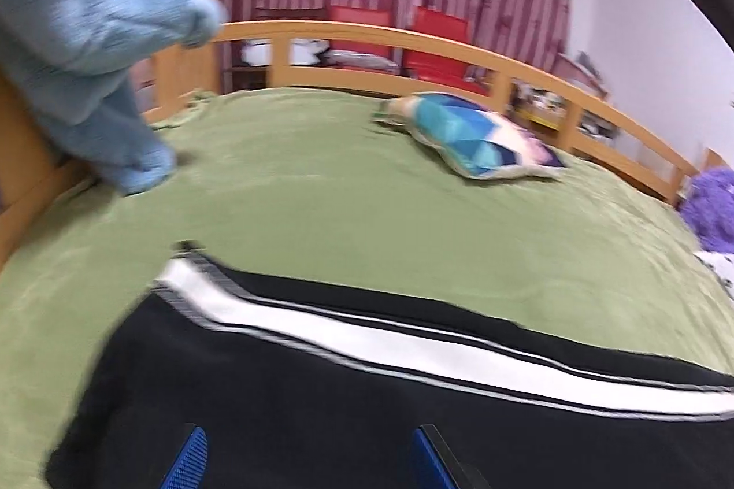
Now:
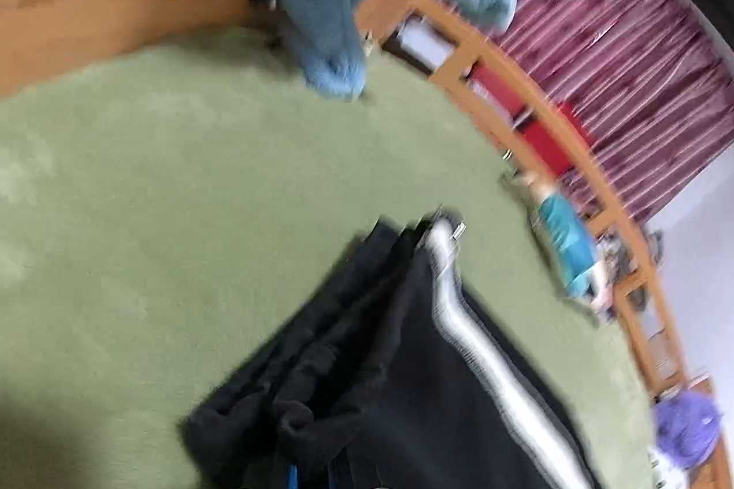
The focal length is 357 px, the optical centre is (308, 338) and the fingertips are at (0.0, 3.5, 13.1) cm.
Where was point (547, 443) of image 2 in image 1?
[428, 356]
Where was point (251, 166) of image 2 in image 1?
[79, 305]
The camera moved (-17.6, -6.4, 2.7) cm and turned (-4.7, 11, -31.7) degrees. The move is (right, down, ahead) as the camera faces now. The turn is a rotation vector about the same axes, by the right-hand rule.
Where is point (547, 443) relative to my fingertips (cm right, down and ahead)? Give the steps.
Match in image 1: (428, 356)
Lens distortion: too large to triangulate
Depth by eye ≈ 23.2 cm
Right of the camera ≈ 19.3 cm
Down from the camera ≈ 8.4 cm
From the fingertips = (right, down, depth) − fingertips = (19.3, 8.4, 23.2) − (0.0, 3.5, 13.1) = (19.3, 4.9, 10.1) cm
Would the fingertips close on that exact spot? no
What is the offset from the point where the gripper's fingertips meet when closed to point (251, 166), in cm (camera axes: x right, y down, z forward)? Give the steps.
Match in image 1: (79, 305)
Lens distortion: too large to triangulate
Depth by eye ≈ 20.9 cm
Right of the camera ≈ -3.6 cm
Down from the camera ≈ -11.1 cm
From the fingertips = (right, down, depth) − fingertips = (-3.6, -11.1, 20.9) − (0.0, 3.5, 13.1) = (-3.6, -14.6, 7.8) cm
Would the fingertips close on that exact spot? no
